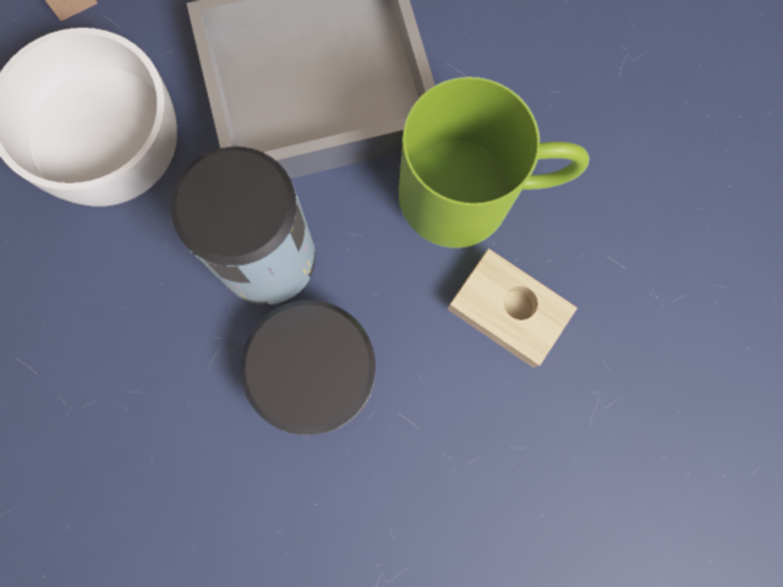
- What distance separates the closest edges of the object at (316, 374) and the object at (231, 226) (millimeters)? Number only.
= 8
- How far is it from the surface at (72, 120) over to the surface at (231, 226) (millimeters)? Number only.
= 214
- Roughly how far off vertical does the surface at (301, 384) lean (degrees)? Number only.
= 90
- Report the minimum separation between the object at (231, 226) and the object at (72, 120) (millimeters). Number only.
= 60
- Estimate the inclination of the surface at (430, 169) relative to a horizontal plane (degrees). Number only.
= 0
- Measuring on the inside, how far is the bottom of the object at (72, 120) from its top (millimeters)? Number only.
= 40
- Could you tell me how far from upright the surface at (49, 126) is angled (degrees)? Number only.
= 90
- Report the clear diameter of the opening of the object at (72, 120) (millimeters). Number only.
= 104
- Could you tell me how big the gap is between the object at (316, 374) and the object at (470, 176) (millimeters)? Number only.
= 77
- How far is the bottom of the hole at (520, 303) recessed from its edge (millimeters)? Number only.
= 17
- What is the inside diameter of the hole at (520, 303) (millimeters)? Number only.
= 23
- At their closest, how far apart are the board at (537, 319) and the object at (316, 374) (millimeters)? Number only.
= 58
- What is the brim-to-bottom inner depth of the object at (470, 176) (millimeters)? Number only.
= 86
